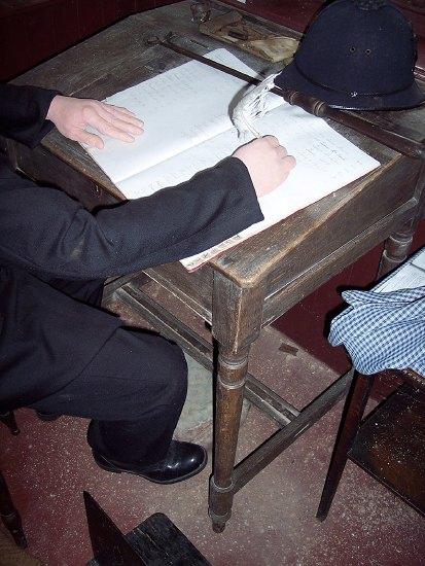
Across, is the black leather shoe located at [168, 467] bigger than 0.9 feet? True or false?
False
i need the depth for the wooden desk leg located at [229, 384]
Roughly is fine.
About 6 feet
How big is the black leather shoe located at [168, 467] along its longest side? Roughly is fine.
About 1 foot
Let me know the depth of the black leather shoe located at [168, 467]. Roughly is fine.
About 8 feet
